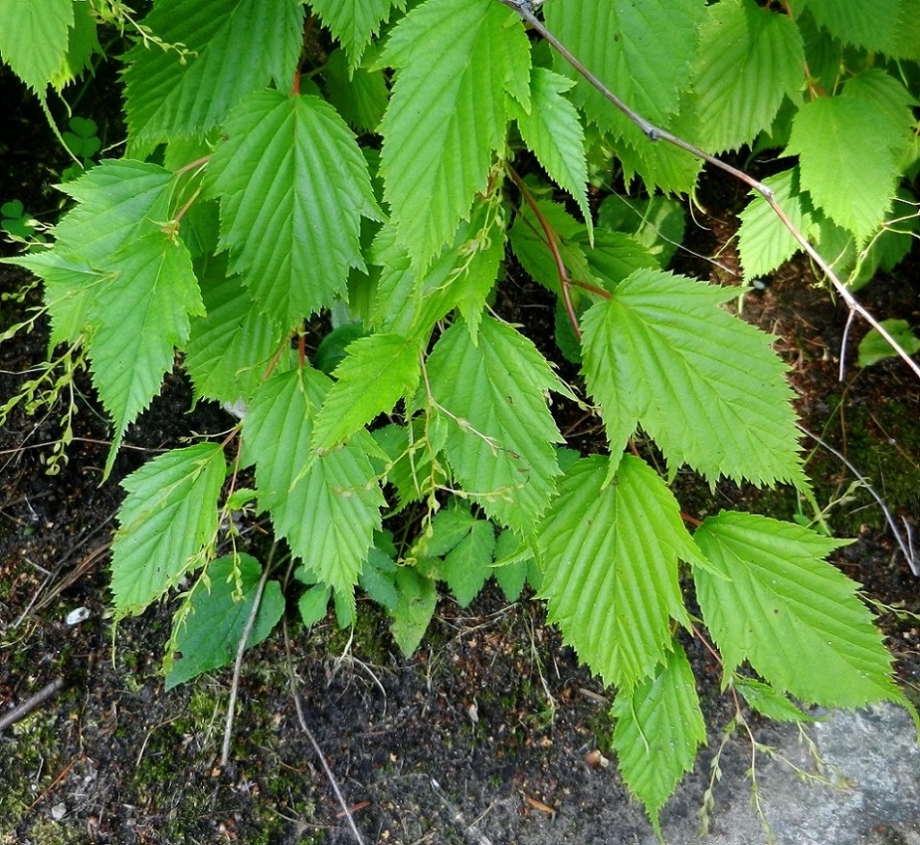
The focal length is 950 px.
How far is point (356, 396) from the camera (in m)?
0.279
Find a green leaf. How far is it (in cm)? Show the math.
Pixel: (140, 326)
Endpoints: (105, 473), (165, 234)
Span in the image = sqrt((165 - 105)^2 + (473 - 234)^2) = 246 px
Actual span: about 7.5 cm
Depth = focal length * actual span / span in the image = 950 * 7.5 / 246 = 29.0 cm
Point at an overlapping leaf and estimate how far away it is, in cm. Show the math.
Pixel: (615, 567)
Endpoints: (607, 459), (624, 689)
Span in the image = sqrt((624 - 607)^2 + (689 - 459)^2) = 231 px
Actual span: about 7.5 cm
Depth = focal length * actual span / span in the image = 950 * 7.5 / 231 = 30.8 cm
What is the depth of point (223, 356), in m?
0.347
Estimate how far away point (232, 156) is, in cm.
29.8
